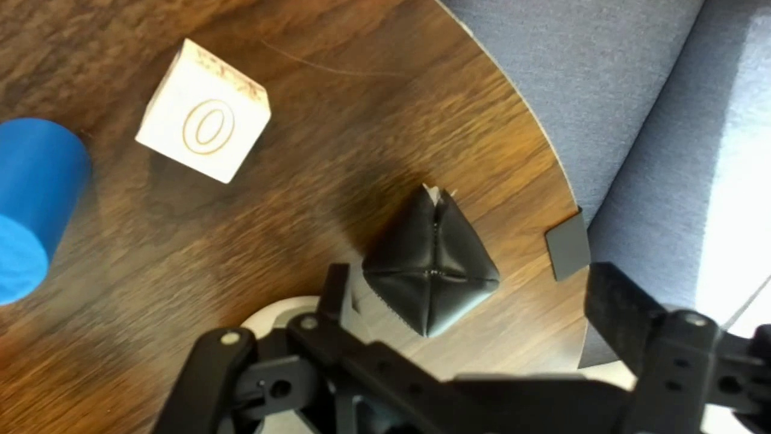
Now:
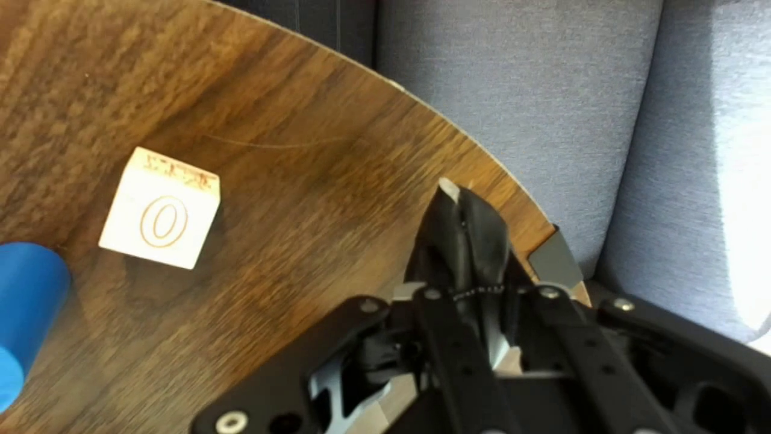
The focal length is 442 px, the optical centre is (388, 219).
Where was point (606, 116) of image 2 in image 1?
[621, 106]
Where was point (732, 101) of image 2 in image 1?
[746, 116]
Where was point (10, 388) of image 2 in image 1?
[33, 274]
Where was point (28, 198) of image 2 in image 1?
[57, 71]
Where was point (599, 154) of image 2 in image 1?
[603, 143]
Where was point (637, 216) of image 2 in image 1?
[625, 211]
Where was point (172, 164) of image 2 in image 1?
[222, 65]
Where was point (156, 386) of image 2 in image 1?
[160, 295]
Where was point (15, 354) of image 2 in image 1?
[39, 238]
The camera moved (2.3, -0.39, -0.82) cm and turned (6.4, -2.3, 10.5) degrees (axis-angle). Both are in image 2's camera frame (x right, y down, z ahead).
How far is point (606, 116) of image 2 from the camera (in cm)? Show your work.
In image 1: (621, 106)
Lens distortion: small
Corrected for the turn = (621, 106) rotated by (-6.4, 2.3, -10.5) degrees = (617, 114)
Shift in x = 617 - 606 = 11 px
Pixels from centre = 617 - 388 = 229 px
Depth = (focal length * move right - pixels from centre * move ahead) / shift = (442 * 2.3 - 229 * (-0.82)) / 11 = (1016.6 - (-187.78)) / 11 = 1204.38 / 11 = 109.5 cm
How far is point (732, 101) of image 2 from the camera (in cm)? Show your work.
In image 1: (746, 116)
Lens distortion: small
Corrected for the turn = (746, 116) rotated by (-6.4, 2.3, -10.5) degrees = (745, 99)
Shift in x = 745 - 732 = 13 px
Pixels from centre = 745 - 388 = 357 px
Depth = (focal length * move right - pixels from centre * move ahead) / shift = (442 * 2.3 - 357 * (-0.82)) / 13 = (1016.6 - (-292.74)) / 13 = 1309.34 / 13 = 100.7 cm
